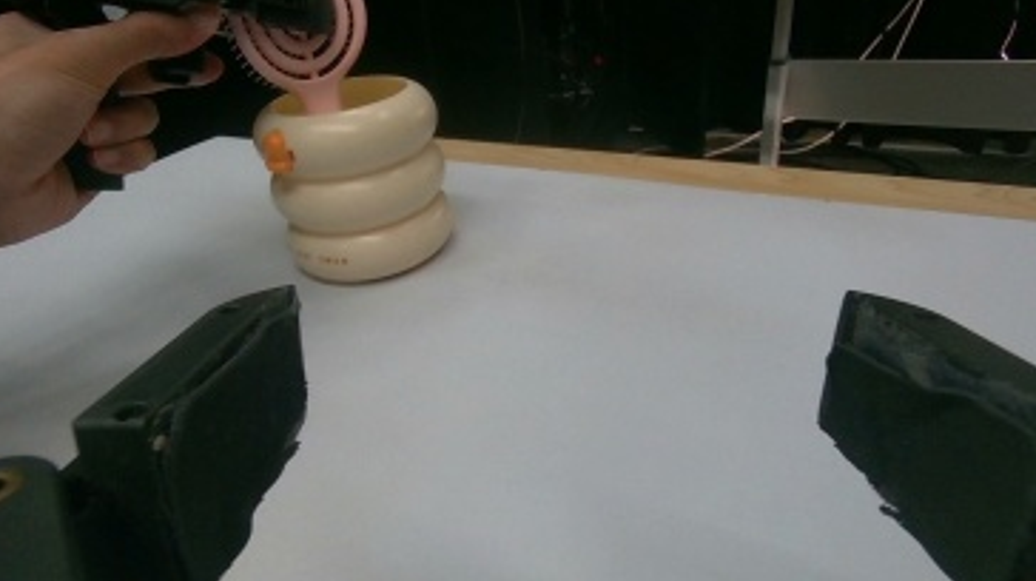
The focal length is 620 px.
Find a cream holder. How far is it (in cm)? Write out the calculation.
Location: (357, 163)
Endpoints: (276, 202), (441, 158)
Size in pixels = √((441 - 276)² + (202 - 158)²) = 171 px
True size ≈ 9.5 cm
Depth = focal length · true size / size in pixels = 620 · 9.5 / 171 = 34.4 cm
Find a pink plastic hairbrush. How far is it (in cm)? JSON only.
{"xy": [303, 61], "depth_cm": 32.0}
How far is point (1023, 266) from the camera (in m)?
0.298
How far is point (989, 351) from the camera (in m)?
0.070
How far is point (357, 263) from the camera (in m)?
0.347
